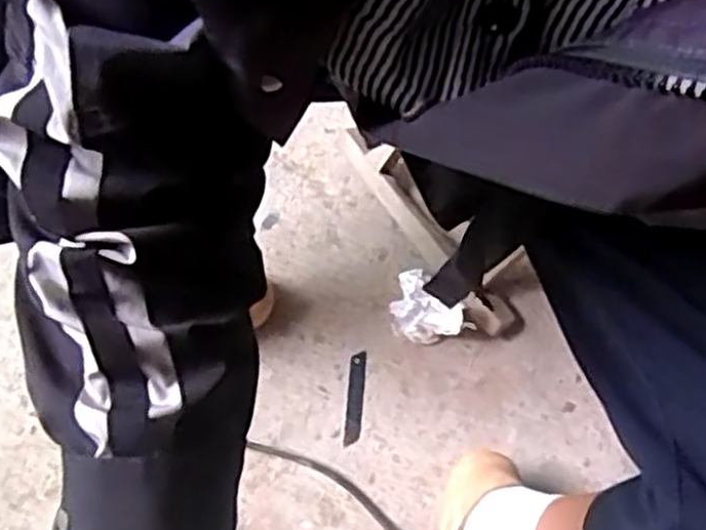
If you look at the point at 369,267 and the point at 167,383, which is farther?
the point at 369,267

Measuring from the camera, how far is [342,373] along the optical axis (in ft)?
2.724

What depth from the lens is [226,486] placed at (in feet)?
1.123

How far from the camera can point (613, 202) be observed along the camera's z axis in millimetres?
204

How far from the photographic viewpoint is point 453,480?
2.362 ft

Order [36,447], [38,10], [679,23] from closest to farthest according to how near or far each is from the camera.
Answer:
[679,23]
[38,10]
[36,447]

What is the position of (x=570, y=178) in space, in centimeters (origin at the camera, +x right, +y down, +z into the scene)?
(6.0, -2.4, 21.6)

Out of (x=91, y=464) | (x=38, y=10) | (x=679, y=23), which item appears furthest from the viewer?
(x=91, y=464)

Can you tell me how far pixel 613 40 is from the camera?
0.675ft

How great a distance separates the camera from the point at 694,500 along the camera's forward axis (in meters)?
0.371

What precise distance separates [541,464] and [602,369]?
359 millimetres

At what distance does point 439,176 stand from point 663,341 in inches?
6.69

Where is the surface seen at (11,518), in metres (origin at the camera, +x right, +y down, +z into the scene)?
(-0.341, 0.254, 0.796)

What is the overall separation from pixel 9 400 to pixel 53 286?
1.847ft

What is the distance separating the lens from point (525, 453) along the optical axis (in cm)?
76.7

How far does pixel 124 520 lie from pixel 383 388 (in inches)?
20.79

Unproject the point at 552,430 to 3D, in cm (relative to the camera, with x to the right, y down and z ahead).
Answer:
(19.6, 16.2, 77.0)

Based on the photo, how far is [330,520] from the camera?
0.785 m

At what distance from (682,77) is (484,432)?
0.645 meters

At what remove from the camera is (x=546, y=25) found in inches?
11.28

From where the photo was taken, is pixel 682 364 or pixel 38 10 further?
pixel 682 364

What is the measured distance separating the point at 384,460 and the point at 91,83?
0.601 m
